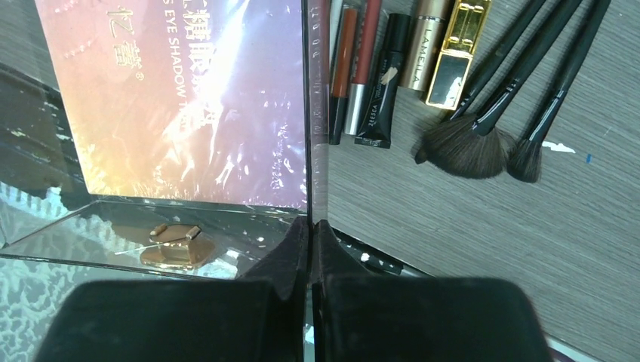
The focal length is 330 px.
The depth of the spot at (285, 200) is 17.6 cm.
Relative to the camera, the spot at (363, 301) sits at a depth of 3.3 cm.
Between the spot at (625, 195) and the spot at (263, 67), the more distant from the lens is the spot at (625, 195).
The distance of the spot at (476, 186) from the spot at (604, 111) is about 10.5 cm.
